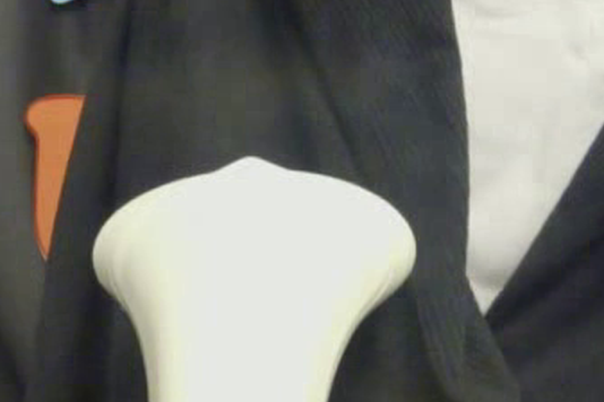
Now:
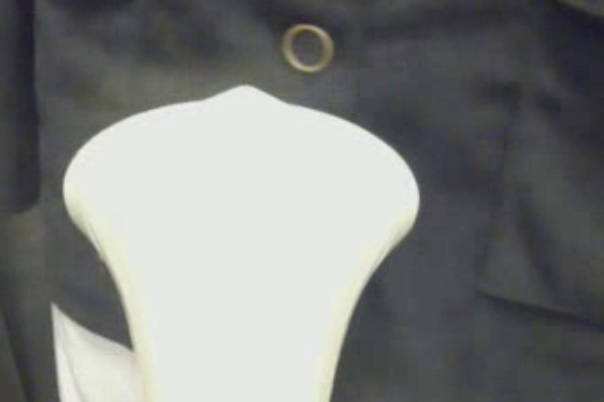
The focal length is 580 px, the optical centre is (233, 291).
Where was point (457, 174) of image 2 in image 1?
out of view
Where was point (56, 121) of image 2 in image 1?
out of view
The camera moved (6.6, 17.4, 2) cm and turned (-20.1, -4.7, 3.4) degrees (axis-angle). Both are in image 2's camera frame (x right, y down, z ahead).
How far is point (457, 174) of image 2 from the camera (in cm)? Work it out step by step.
In image 1: out of view, so can't triangulate
Depth by eye ≈ 20.6 cm
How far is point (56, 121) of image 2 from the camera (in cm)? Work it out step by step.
In image 1: out of view, so can't triangulate
Depth by eye ≈ 27.0 cm
